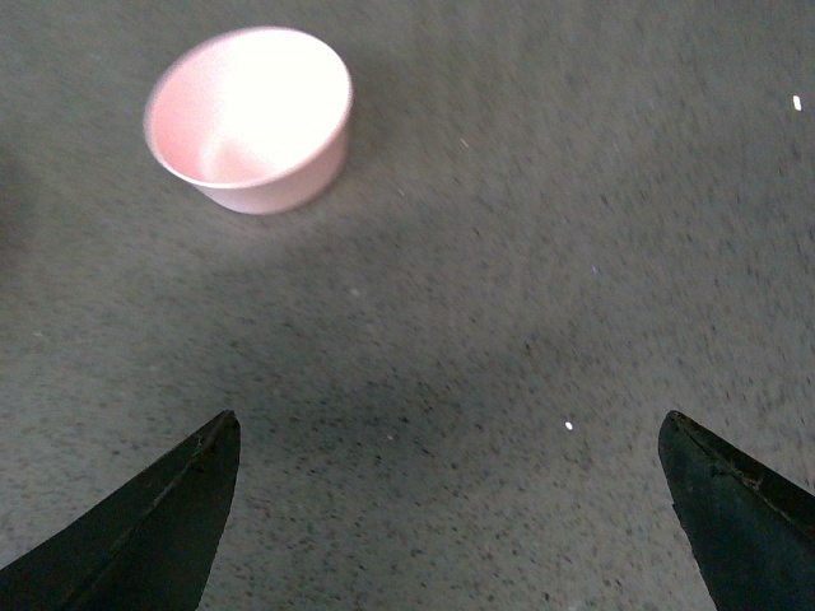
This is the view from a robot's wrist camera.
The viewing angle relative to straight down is 26°.
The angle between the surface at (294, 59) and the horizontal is 67°.
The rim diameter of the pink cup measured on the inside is 116 millimeters.
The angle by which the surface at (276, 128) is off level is 1°.
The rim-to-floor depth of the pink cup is 42 millimeters.
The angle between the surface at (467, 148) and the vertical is 90°.
